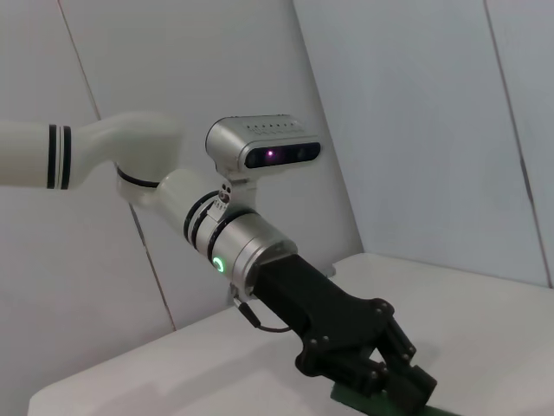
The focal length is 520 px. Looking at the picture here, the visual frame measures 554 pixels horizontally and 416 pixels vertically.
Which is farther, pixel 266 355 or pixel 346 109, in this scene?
pixel 346 109

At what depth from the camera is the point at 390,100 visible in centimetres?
79.3

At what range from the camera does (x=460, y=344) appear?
1.775 feet

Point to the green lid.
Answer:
(353, 399)

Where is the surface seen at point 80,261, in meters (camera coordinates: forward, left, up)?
(0.816, 0.313, -0.081)

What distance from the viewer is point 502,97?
0.608 metres

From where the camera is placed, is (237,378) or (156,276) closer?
(237,378)

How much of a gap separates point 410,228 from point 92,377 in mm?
529

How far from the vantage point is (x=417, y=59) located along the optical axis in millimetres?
714

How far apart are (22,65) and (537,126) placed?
2.323 feet

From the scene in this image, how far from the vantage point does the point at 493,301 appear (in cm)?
62.2

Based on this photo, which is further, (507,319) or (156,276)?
(156,276)

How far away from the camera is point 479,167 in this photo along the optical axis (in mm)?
677

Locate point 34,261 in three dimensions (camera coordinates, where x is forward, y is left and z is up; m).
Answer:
(0.792, 0.372, -0.078)

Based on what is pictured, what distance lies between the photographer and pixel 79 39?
0.815 metres

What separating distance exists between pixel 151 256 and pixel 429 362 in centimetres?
49.7

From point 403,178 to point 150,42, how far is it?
0.463 metres

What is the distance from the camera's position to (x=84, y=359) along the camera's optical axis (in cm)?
82.5
